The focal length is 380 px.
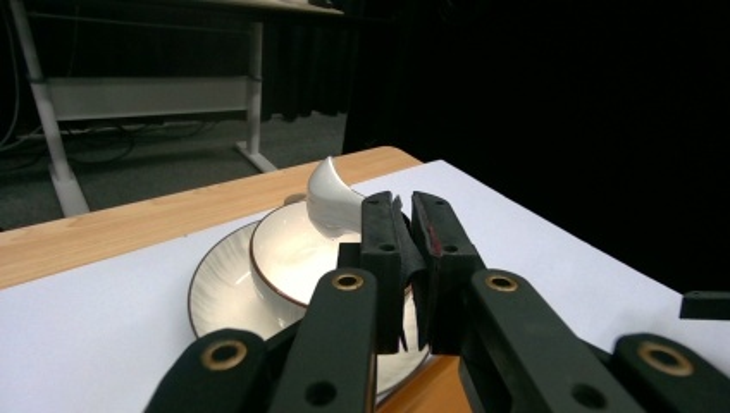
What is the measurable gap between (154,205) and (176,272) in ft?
0.429

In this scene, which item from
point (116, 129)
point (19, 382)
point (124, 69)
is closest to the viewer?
point (19, 382)

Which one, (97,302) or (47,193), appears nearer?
(97,302)

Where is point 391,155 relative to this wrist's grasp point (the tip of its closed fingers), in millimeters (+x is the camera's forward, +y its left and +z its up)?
(506, -34, 92)

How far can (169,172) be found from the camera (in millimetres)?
1586

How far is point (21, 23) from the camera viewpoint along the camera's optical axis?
3.574ft

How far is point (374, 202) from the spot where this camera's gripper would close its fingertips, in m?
0.011

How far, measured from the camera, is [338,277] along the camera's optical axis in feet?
0.237

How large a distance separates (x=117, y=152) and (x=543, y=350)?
6.412ft

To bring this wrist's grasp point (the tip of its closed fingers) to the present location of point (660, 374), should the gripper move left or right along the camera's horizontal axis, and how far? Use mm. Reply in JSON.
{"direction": "right", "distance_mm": 31}

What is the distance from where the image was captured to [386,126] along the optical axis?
1351 mm

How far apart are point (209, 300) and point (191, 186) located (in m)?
1.414

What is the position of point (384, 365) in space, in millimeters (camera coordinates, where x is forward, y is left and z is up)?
(244, -13, -104)

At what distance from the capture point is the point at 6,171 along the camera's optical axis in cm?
138.4

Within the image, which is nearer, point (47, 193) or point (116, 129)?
point (47, 193)

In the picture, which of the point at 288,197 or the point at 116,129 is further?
the point at 116,129

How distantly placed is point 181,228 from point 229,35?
157.7cm

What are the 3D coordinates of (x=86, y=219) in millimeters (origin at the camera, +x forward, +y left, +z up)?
(360, 270, -12)

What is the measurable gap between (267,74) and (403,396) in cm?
212.9

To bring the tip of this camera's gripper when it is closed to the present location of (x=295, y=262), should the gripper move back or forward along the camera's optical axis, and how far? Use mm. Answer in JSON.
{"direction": "forward", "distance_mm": 164}

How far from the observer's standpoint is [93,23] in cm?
135.5

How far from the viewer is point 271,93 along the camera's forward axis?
217.9cm

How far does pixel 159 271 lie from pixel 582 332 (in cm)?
36.9

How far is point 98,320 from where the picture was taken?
0.831 feet

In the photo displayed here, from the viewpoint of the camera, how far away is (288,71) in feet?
7.137

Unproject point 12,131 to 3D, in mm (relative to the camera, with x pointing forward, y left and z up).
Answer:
(1459, 1385, 296)

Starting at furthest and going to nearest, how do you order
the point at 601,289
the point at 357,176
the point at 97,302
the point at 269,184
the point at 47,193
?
the point at 47,193 > the point at 357,176 > the point at 269,184 > the point at 601,289 > the point at 97,302
